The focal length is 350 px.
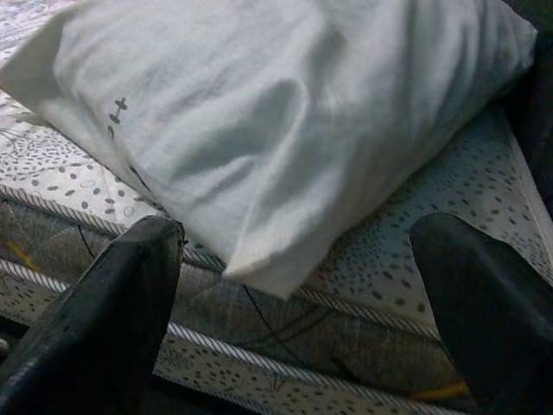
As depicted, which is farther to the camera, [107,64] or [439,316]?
[107,64]

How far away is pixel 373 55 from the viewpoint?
216mm

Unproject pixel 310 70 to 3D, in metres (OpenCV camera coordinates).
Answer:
(0.018, -0.075, 0.195)

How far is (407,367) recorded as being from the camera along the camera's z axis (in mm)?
247

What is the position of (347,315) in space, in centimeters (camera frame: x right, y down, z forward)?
(5.0, 7.9, 25.1)

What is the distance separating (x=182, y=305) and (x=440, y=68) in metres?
0.264

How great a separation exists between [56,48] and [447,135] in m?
0.354

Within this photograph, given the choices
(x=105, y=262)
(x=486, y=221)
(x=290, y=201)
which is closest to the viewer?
(x=105, y=262)

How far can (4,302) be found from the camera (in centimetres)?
39.3

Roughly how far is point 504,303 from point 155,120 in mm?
209

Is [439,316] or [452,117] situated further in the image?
[452,117]

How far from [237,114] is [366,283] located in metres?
0.157

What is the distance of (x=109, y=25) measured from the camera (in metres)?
0.273

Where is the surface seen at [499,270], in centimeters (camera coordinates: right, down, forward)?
(4.3, 1.3, 6.9)

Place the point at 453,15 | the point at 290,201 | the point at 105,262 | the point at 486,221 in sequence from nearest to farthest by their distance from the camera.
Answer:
the point at 105,262 < the point at 290,201 < the point at 453,15 < the point at 486,221

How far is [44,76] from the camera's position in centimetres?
33.2

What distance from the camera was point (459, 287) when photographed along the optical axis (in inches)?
3.15

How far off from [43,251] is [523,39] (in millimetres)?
542

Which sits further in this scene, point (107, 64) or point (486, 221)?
point (486, 221)

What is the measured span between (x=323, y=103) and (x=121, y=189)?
213 millimetres

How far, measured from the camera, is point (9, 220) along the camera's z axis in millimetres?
301

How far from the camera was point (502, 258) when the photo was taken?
7.1 centimetres

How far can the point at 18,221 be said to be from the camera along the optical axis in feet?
0.982
